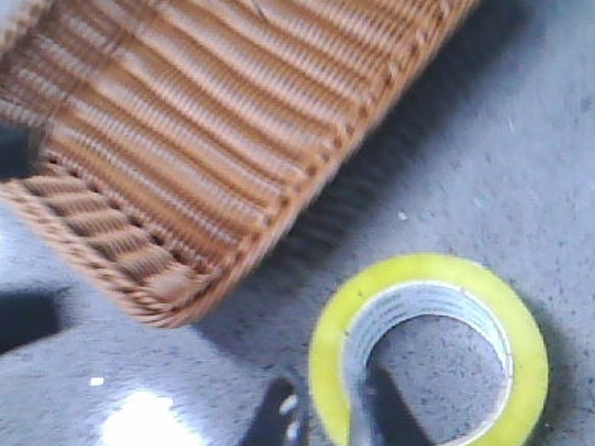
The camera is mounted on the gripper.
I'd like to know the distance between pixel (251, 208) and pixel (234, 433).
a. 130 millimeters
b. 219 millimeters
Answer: a
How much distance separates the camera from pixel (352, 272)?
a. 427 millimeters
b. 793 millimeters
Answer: a
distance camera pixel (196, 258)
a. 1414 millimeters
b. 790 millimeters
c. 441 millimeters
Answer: c
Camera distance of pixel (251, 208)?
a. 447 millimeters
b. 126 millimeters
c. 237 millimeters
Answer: a
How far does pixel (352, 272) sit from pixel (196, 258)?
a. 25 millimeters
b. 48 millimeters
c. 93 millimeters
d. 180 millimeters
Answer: c
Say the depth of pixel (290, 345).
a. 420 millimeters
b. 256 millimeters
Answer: a
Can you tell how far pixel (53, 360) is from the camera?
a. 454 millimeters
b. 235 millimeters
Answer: a
